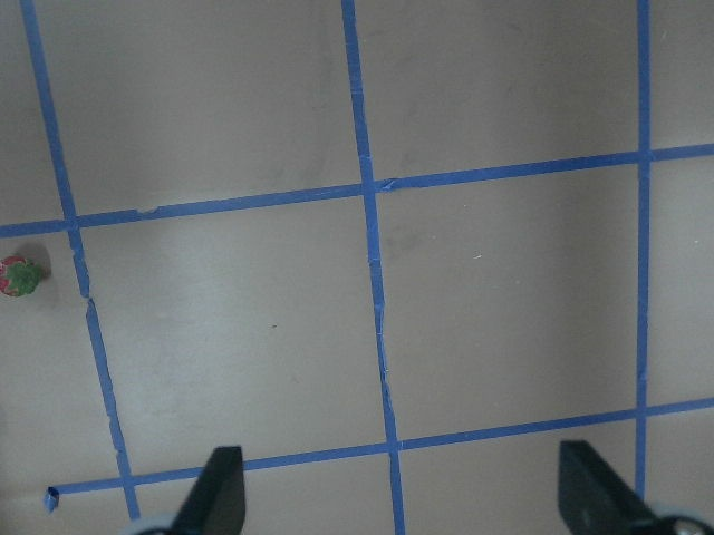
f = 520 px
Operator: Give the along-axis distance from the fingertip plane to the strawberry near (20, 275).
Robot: 24.4 centimeters
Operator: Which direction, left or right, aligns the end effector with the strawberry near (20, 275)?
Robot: left
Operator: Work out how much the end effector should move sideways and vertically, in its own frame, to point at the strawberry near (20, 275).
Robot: left: 27.9 centimeters / up: 2.7 centimeters
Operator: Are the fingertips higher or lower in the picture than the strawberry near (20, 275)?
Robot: lower
